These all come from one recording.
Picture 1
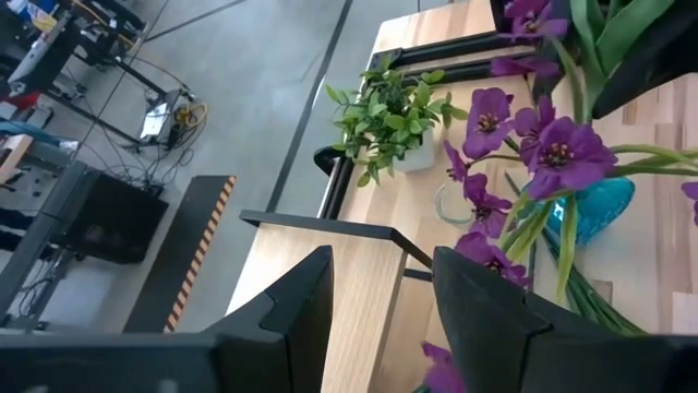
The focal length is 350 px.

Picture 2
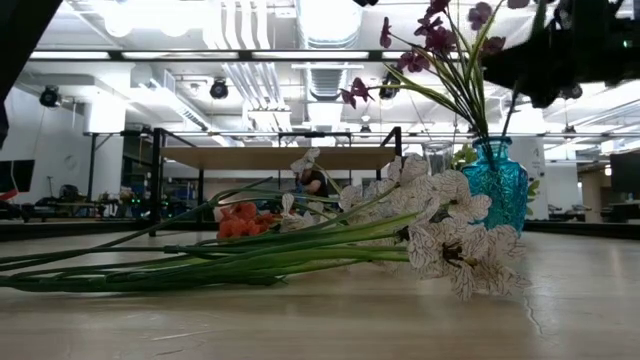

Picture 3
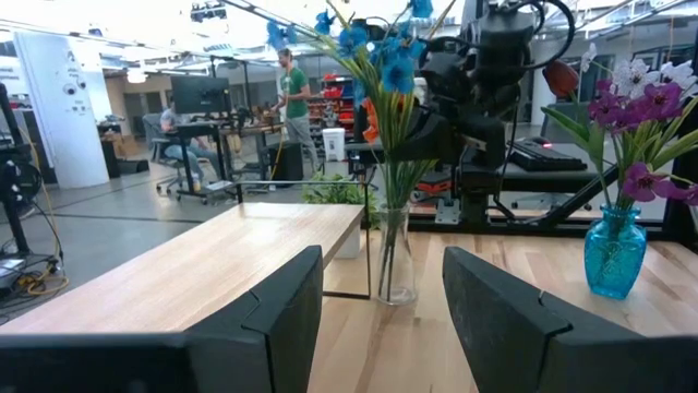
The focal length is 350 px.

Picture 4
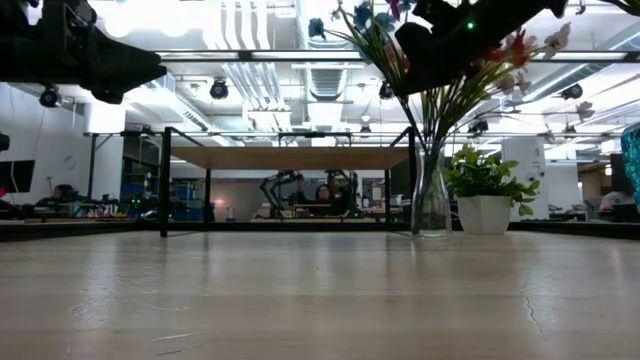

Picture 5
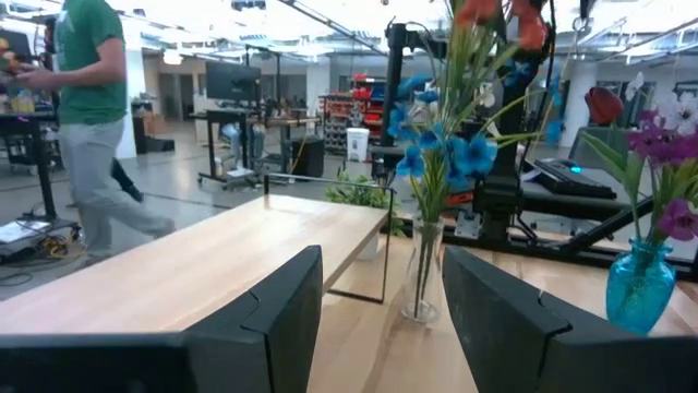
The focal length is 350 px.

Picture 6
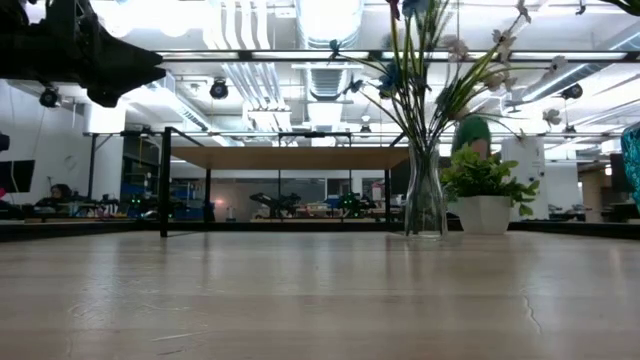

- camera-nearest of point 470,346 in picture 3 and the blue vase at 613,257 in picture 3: Point 470,346 in picture 3.
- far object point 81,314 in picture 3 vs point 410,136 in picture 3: Point 410,136 in picture 3.
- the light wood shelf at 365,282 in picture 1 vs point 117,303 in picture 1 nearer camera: The light wood shelf at 365,282 in picture 1.
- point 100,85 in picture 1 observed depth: 3.74 m.
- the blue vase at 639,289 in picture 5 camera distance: 0.47 m.
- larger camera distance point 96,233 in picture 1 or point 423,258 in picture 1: Point 96,233 in picture 1.
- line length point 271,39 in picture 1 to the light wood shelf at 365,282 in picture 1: 2.94 m.
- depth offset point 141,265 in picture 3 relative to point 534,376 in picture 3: 0.28 m.
